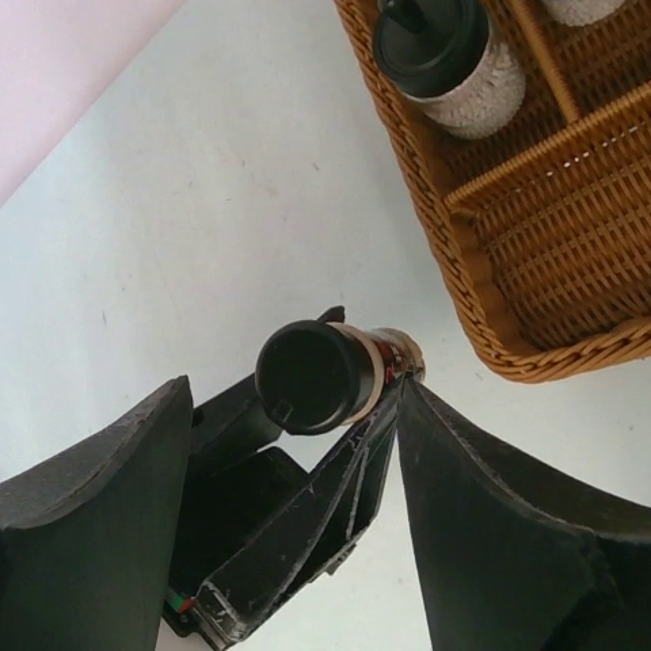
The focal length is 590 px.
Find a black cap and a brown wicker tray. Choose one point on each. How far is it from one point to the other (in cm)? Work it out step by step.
Black cap: pixel (431, 33), depth ≈ 31.9 cm
Brown wicker tray: pixel (647, 223), depth ≈ 34.7 cm
Offset in the image plane ≈ 16.8 cm
Depth offset = 34.7 − 31.9 = 2.8 cm
Straight-line distance = √(offset in the image plane² + depth offset²) = √(16.8² + 2.8²) = 17.0 cm
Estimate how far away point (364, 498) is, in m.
0.259
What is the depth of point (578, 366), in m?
0.319
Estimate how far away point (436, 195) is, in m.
0.376
